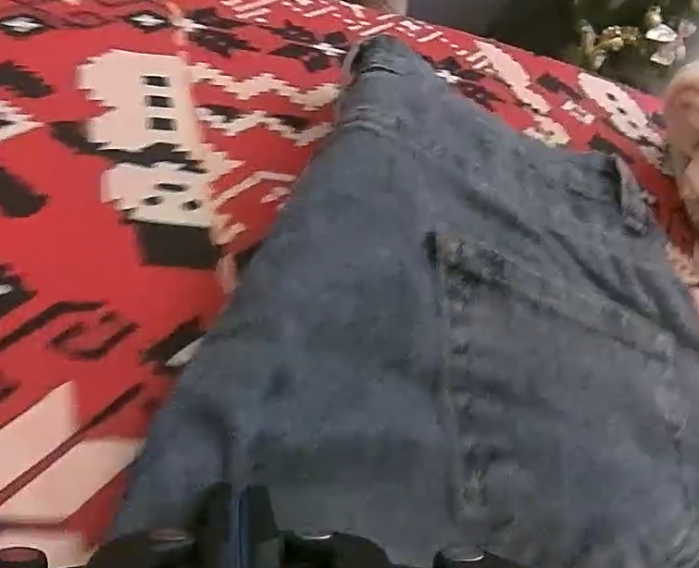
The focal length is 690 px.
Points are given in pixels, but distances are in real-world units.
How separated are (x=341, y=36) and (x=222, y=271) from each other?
22.7cm

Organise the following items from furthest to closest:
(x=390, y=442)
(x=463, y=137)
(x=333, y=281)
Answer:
(x=463, y=137), (x=333, y=281), (x=390, y=442)

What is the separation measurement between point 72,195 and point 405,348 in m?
0.123

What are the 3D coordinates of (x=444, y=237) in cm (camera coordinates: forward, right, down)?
(24.1, 3.4, -1.7)

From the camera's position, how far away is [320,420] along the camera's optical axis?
7.23 inches

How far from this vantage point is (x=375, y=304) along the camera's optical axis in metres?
0.218

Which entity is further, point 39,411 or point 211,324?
point 211,324

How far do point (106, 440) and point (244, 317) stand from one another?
0.054m

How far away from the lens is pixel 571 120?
0.444 m

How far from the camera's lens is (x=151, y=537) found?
98 mm

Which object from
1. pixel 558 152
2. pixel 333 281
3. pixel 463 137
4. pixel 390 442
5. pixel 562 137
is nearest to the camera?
pixel 390 442

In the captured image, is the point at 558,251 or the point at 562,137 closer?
the point at 558,251

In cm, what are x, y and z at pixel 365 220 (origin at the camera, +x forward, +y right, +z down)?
(23.1, 0.5, -2.1)

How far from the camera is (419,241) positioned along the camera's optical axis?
0.775 ft

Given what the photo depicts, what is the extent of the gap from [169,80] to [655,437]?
25.1 cm

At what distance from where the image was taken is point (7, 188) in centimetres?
21.4

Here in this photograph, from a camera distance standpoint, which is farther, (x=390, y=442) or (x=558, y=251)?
(x=558, y=251)

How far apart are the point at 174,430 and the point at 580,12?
1465 millimetres

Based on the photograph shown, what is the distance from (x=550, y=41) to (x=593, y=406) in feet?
4.586

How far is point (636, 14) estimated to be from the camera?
1.315 metres

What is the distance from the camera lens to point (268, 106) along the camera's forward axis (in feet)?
1.015

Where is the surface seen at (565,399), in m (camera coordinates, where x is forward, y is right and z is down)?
(0.225, 0.074, 0.038)

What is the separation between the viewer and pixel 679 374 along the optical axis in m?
0.267
